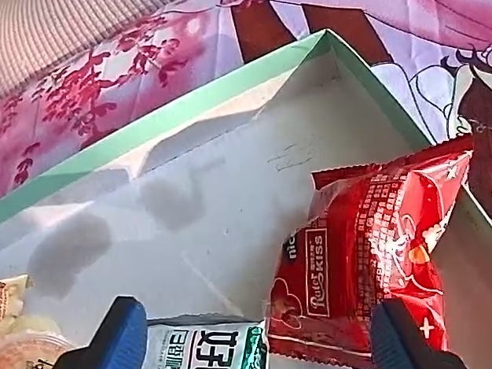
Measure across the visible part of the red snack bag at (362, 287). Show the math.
Physical size ~ 6.8 cm
Endpoints: (351, 368), (379, 164)
Apparent size = sqrt((379 - 351)**2 + (368 - 164)**2) = 206 px
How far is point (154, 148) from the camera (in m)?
0.254
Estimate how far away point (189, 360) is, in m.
0.157
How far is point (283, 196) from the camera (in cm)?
21.9
